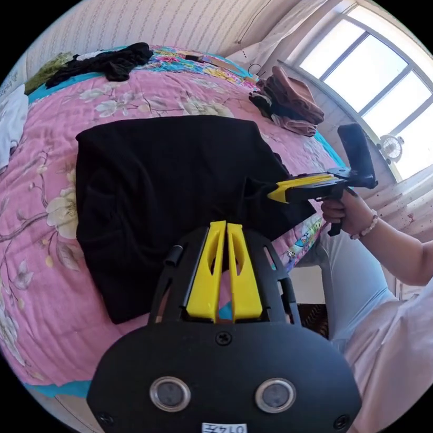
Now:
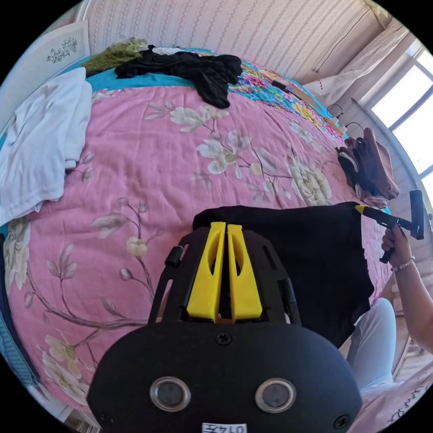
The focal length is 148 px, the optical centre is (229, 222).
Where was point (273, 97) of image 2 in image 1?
[182, 66]
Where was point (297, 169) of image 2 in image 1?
[191, 104]
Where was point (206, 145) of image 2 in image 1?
[102, 104]
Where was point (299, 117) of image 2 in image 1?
[208, 76]
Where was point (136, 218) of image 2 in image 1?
[45, 155]
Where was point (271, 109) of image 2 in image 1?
[175, 74]
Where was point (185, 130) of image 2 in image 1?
[88, 101]
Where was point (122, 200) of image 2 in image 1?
[40, 151]
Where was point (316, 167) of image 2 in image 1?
[217, 102]
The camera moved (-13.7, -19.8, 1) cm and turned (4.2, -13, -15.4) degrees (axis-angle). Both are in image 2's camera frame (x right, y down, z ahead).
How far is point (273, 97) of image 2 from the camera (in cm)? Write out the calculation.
In image 1: (182, 66)
Lens distortion: too large to triangulate
Depth: about 60.7 cm
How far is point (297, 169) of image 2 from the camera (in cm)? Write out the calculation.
In image 1: (191, 104)
Lens distortion: too large to triangulate
Depth: about 40.2 cm
